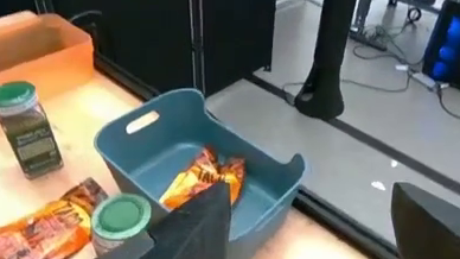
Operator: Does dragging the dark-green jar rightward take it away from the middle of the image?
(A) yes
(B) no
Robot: B
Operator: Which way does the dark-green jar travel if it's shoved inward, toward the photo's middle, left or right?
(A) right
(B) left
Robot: A
